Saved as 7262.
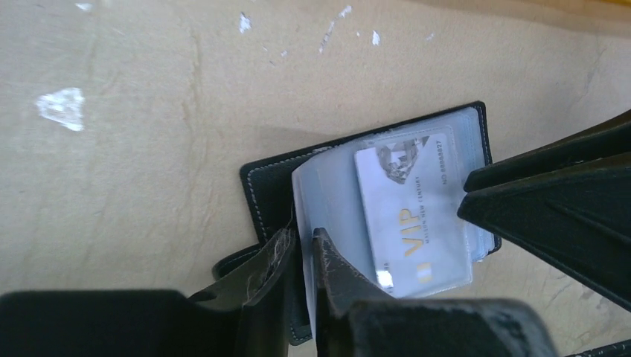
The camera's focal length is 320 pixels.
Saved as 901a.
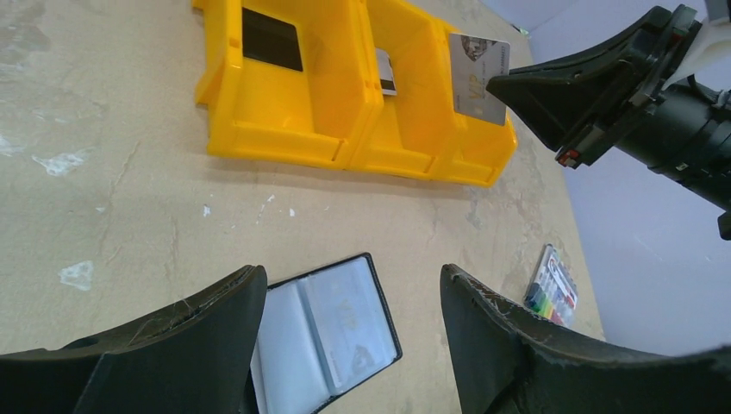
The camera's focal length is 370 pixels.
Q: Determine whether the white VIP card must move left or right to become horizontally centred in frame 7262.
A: Left
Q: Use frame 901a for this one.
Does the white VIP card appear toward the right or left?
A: Right
